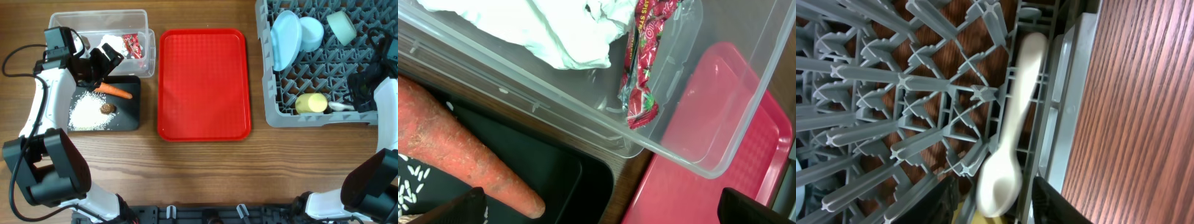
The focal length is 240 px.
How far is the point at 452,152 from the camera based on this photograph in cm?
14.2

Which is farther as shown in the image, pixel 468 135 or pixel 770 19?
pixel 770 19

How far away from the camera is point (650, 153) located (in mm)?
265

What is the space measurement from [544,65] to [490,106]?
0.170ft

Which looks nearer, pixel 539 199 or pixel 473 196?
pixel 473 196

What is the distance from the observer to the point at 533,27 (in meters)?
0.160

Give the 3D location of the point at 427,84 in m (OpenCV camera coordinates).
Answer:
(-0.099, -0.016, 0.140)

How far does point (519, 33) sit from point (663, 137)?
7.30 inches

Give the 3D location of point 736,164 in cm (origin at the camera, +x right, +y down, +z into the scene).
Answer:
(21.3, 7.9, 35.2)

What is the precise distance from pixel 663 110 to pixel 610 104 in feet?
0.225

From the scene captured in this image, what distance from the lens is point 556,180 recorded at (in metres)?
0.212

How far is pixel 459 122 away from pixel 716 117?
29.4 centimetres

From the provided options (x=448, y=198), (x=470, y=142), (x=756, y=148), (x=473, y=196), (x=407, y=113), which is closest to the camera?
(x=473, y=196)

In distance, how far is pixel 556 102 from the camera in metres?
0.198

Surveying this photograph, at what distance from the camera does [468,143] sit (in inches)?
5.88

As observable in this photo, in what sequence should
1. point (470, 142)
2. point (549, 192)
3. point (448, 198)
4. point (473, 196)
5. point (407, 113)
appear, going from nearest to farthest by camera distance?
point (473, 196)
point (407, 113)
point (470, 142)
point (448, 198)
point (549, 192)

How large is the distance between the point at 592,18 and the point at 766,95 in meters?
0.309

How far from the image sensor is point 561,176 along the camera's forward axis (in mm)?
214

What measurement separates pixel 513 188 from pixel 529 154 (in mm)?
33

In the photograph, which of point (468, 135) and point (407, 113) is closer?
point (407, 113)

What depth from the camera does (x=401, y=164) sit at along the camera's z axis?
0.155 m

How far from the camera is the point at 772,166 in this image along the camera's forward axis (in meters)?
0.405

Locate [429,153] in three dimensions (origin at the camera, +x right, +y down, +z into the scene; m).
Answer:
(-0.095, 0.024, 0.136)
